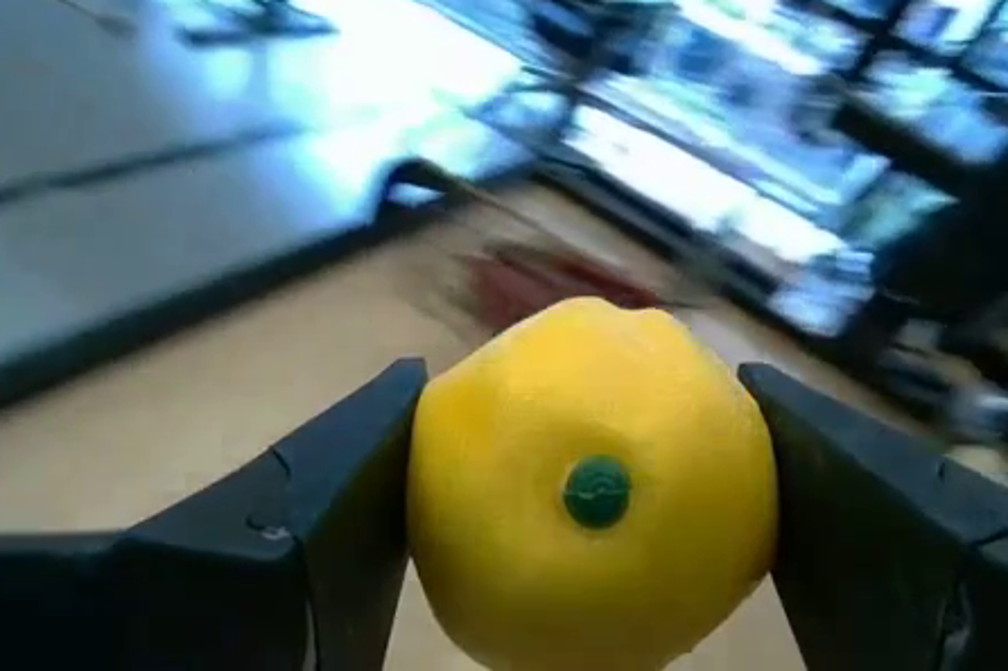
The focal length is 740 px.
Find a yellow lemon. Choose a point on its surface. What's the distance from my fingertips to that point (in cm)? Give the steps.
Where the fingertips would meet: at (585, 399), depth ~ 11.0 cm
Yellow lemon: at (593, 473), depth ~ 7.9 cm
Forward = object depth - fingertip depth = 7.9 - 11.0 = -3.1 cm
Right of the fingertips ~ -0.2 cm
Down from the fingertips ~ 0.3 cm
Distance = sqrt(forward**2 + right**2 + down**2) = sqrt((-3.1)**2 + (-0.2)**2 + 0.3**2) = 3.1 cm
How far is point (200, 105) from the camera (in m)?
2.46
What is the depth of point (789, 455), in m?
0.09
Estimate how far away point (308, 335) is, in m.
0.48
